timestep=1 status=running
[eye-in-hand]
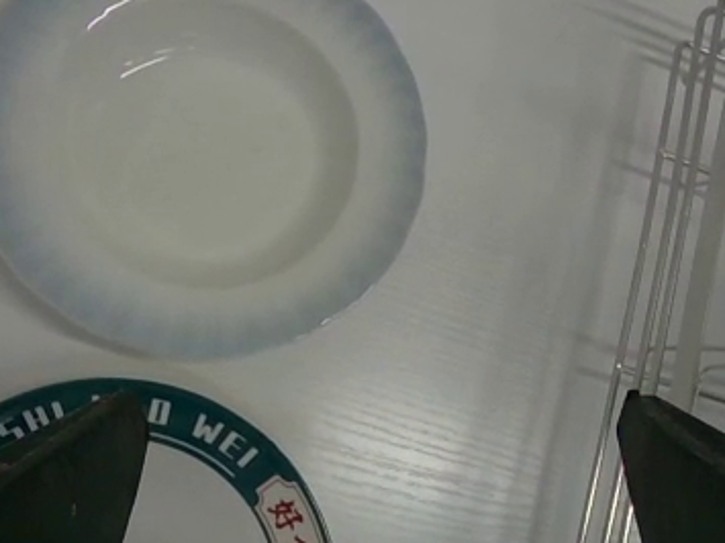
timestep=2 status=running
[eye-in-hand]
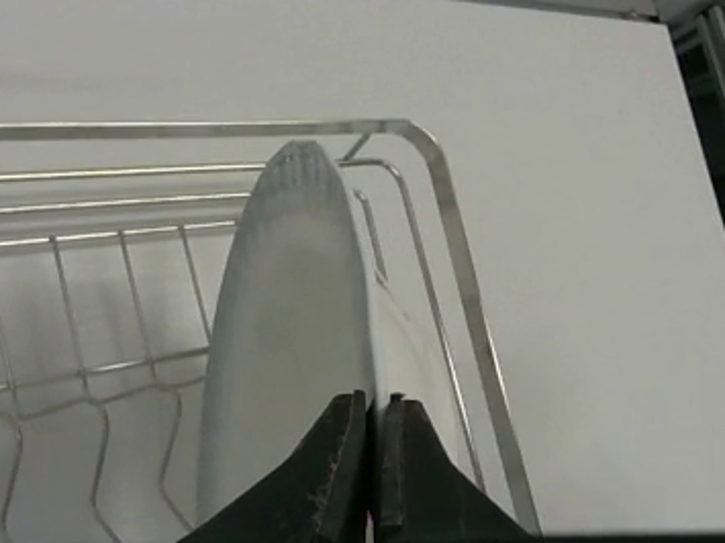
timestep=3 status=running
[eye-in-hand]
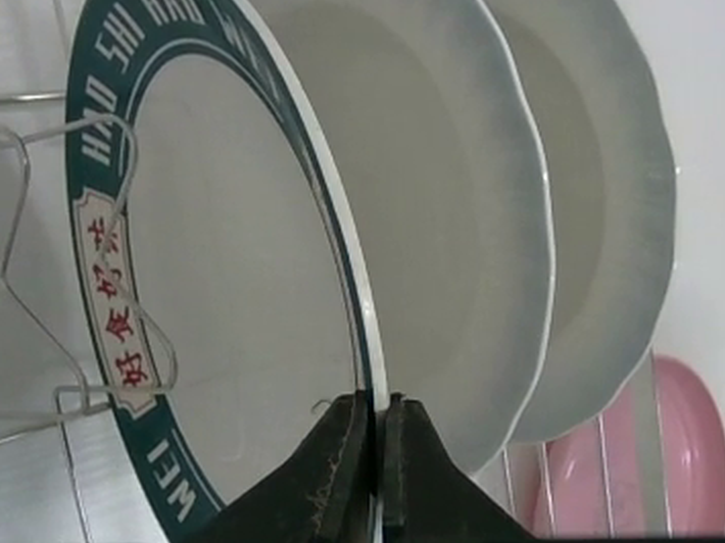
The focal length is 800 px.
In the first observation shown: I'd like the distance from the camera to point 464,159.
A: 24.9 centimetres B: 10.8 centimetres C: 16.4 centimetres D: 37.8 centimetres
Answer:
D
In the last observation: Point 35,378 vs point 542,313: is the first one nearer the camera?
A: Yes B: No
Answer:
B
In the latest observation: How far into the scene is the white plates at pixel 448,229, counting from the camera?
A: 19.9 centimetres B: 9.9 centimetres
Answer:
A
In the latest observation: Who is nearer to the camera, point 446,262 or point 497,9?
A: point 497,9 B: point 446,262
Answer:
B
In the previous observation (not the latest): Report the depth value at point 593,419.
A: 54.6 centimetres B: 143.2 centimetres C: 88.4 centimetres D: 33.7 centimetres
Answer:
A
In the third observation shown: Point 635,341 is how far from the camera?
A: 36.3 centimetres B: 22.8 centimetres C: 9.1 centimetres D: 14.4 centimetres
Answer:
B
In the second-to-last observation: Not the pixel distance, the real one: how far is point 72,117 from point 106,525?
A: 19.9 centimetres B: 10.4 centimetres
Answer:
A
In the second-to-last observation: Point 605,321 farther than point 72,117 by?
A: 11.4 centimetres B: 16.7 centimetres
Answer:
B
